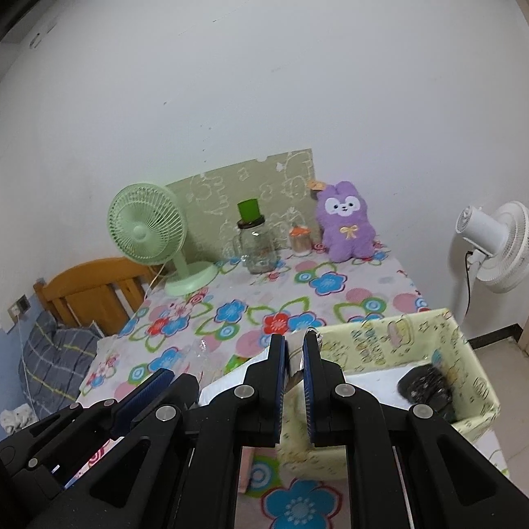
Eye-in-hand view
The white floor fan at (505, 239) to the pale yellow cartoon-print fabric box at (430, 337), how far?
approx 53.0 cm

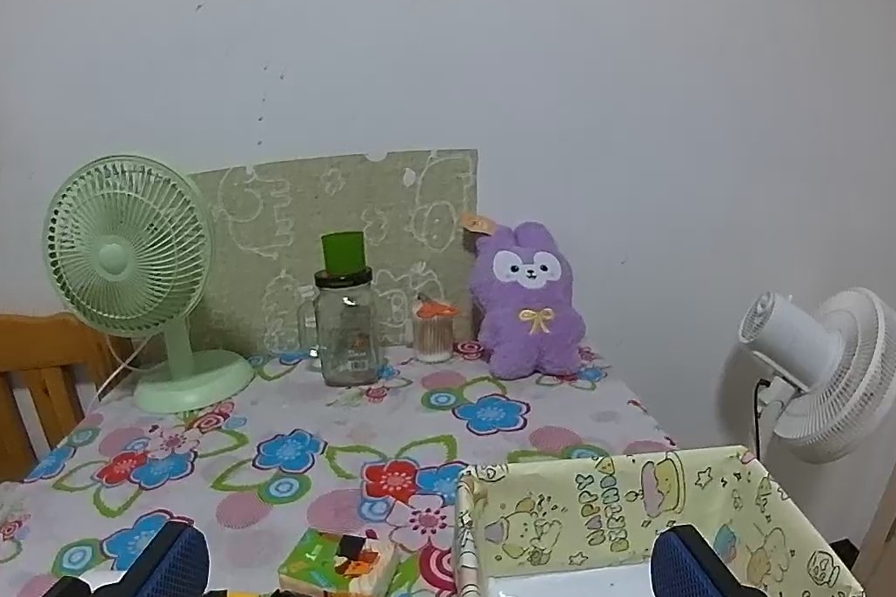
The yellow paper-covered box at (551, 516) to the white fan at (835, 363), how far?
approx 62.6 cm

